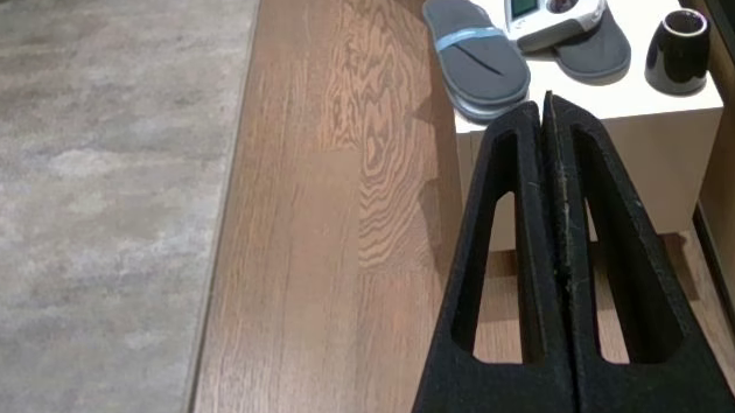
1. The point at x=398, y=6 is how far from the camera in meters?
1.87m
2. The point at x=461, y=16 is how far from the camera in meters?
1.13m
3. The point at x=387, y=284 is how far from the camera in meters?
1.37m
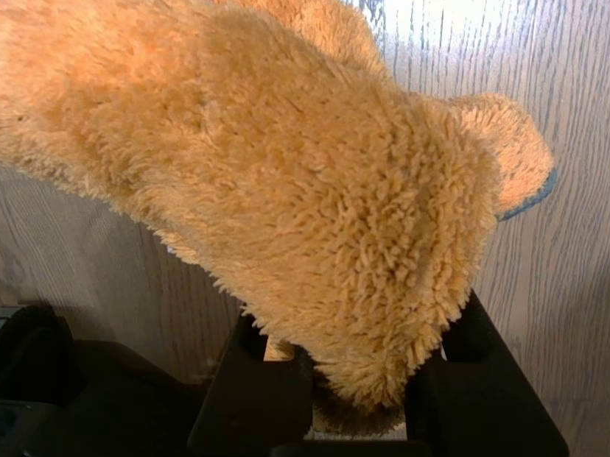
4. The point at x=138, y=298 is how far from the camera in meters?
0.52m
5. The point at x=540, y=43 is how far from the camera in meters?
0.41m
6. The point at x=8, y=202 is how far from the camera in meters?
0.48m
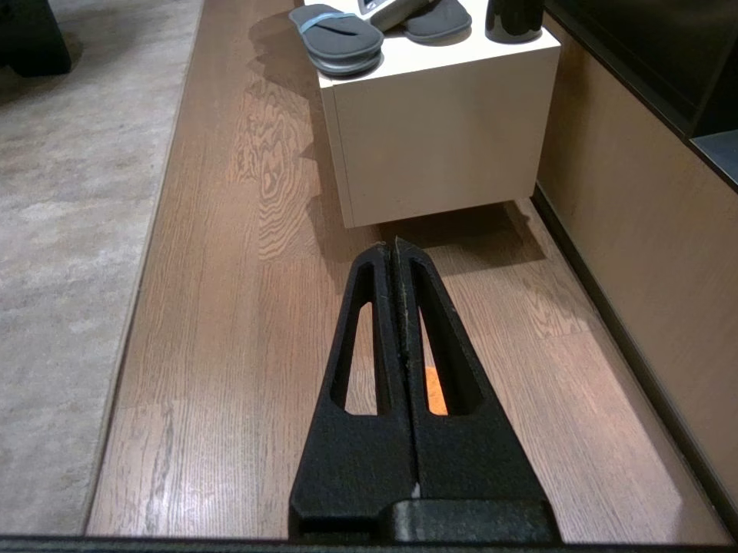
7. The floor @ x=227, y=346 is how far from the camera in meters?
0.94m
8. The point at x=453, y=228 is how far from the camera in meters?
1.11m
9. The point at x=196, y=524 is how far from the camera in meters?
0.72m
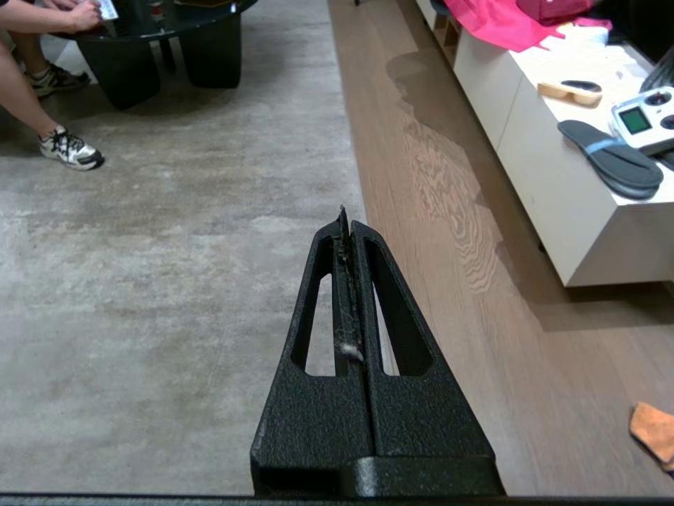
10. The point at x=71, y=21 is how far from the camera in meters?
1.46m
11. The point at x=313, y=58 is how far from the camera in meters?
2.26m
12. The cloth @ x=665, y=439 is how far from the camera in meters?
1.03m
